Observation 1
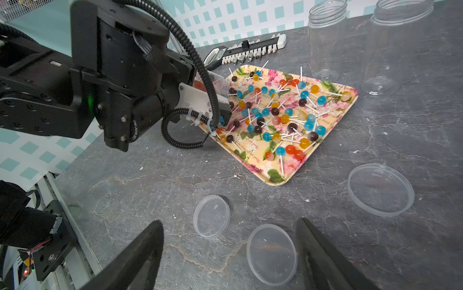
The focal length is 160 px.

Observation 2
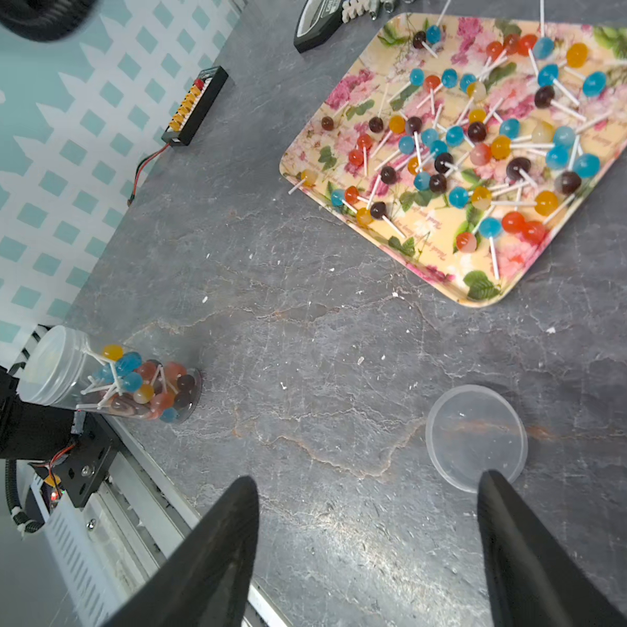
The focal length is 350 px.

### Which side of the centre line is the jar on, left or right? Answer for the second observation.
left

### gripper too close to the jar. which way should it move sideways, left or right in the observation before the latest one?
left

